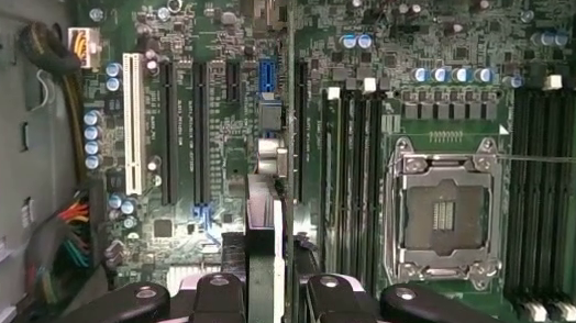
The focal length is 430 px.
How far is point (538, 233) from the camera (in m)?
0.282
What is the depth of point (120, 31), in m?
0.270
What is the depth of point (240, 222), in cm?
28.0
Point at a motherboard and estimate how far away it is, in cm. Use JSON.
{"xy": [412, 115], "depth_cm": 27.1}
